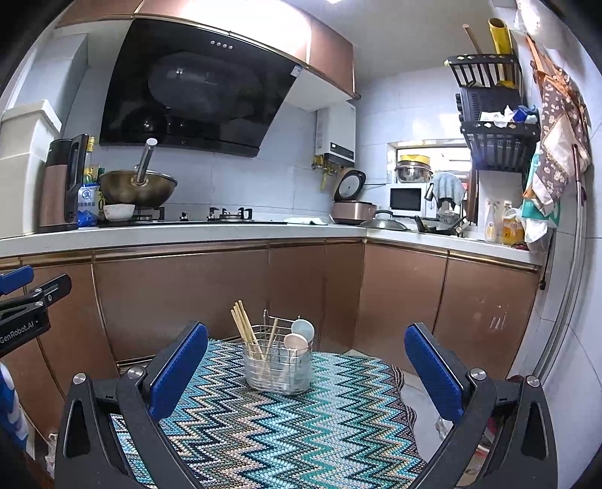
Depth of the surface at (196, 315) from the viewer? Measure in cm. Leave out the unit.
63.3
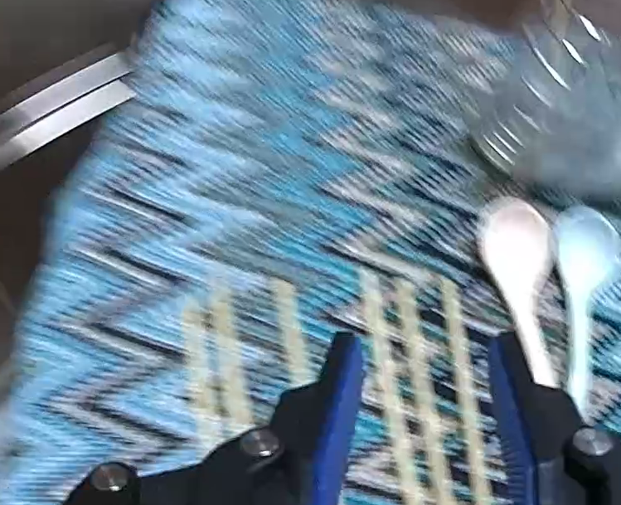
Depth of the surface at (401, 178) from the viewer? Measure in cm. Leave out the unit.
31.6
